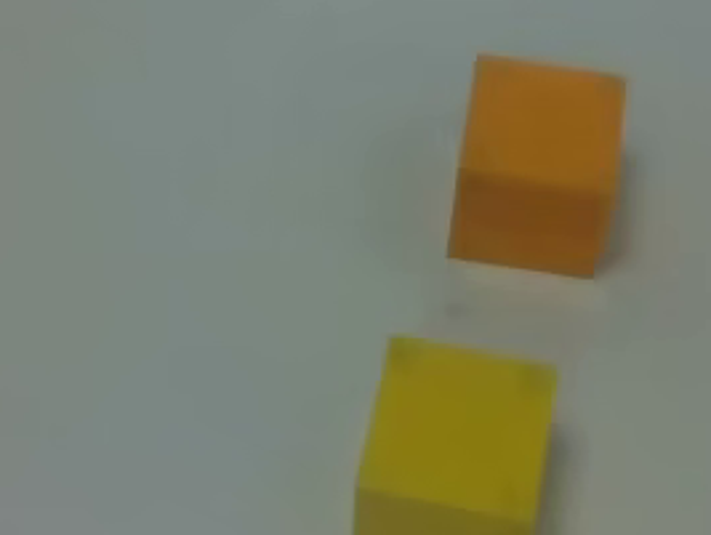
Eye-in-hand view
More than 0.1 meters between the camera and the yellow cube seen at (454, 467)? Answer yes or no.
Yes
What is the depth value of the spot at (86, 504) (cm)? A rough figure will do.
40
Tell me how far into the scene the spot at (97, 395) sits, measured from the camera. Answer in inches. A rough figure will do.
16
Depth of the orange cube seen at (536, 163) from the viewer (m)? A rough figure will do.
0.41
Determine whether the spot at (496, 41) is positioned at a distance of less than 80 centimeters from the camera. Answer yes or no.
Yes
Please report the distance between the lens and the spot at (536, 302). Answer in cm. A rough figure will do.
44
